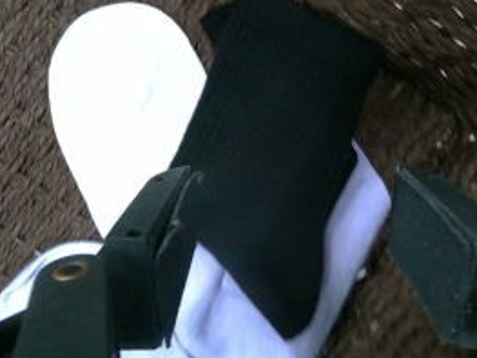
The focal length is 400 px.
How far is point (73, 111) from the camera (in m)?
0.191
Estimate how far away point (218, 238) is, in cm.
17.4
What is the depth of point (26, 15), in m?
0.191
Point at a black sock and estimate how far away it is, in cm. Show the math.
Pixel: (267, 139)
Edges: (233, 277), (303, 8)
Size in the image = sqrt((303 - 233)^2 + (277 - 8)^2) = 278 px
Actual size: about 12.4 cm
Distance = focal length * actual size / size in the image = 400 * 12.4 / 278 = 17.8 cm
